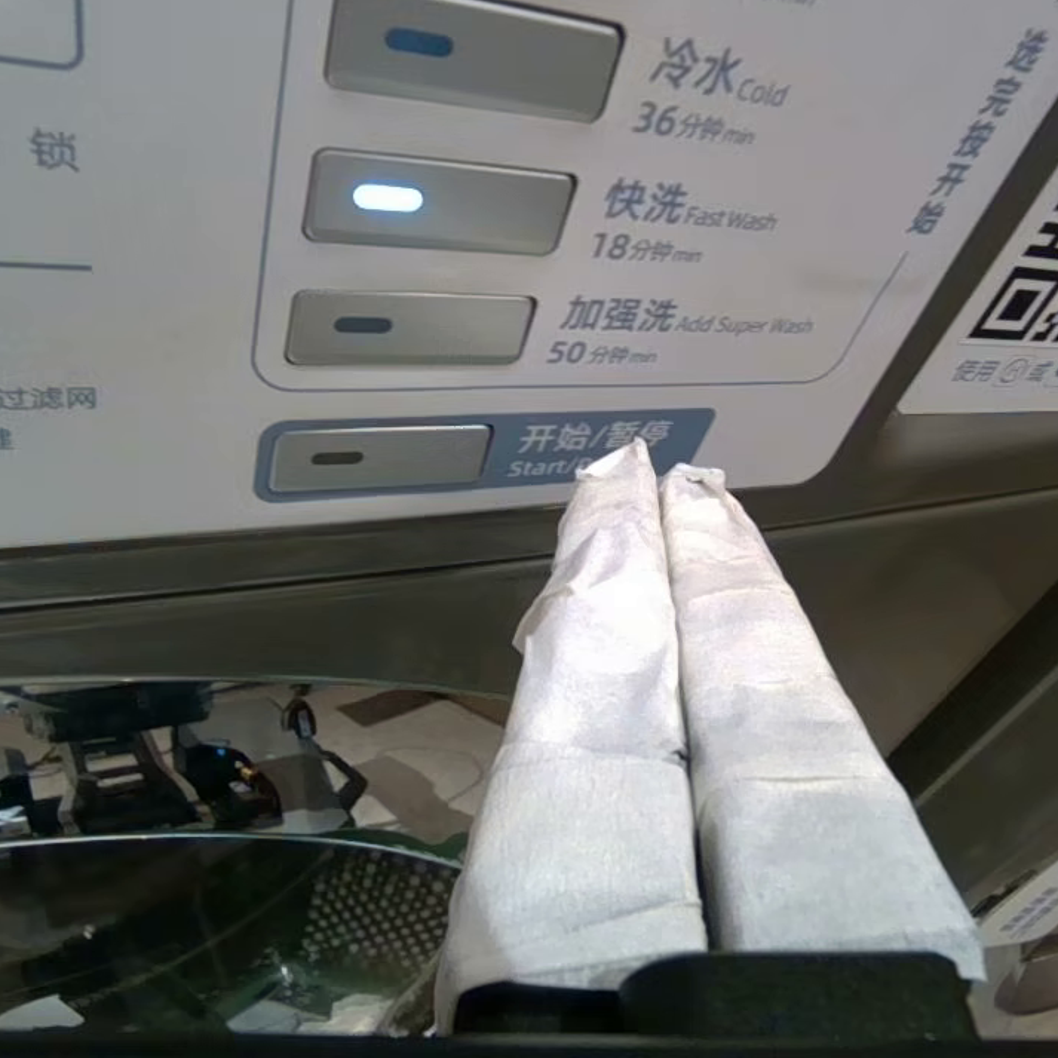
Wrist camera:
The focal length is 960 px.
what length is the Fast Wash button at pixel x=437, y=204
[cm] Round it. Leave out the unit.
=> 3
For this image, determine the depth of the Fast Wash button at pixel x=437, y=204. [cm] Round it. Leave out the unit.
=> 10
